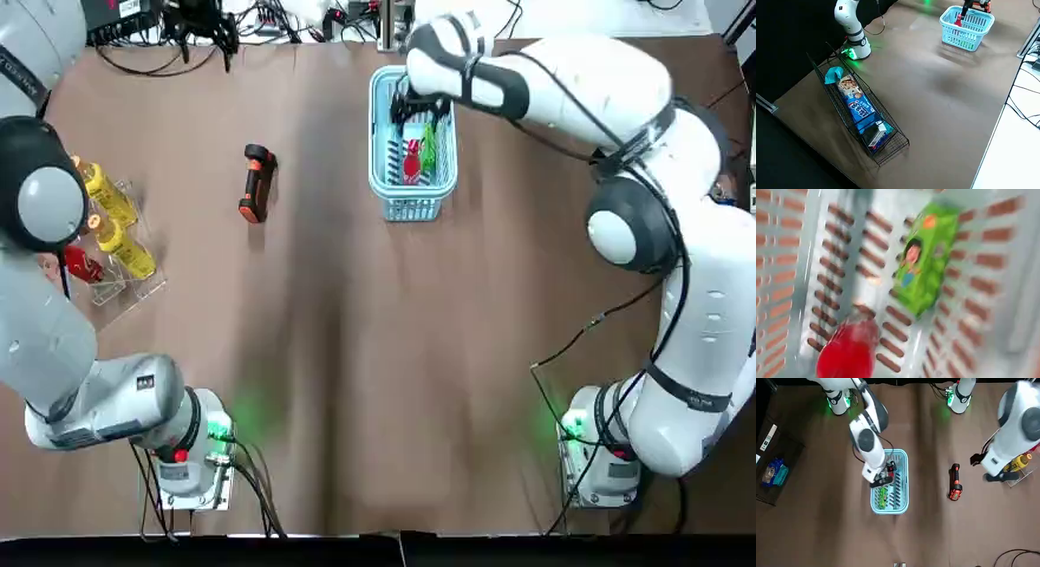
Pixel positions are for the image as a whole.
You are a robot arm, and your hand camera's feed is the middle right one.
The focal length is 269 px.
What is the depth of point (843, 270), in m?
0.337
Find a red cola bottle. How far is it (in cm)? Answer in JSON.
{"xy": [845, 363], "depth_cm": 20.1}
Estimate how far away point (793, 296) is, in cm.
32.6
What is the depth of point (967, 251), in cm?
24.6
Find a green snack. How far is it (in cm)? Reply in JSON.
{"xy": [924, 259], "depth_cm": 27.8}
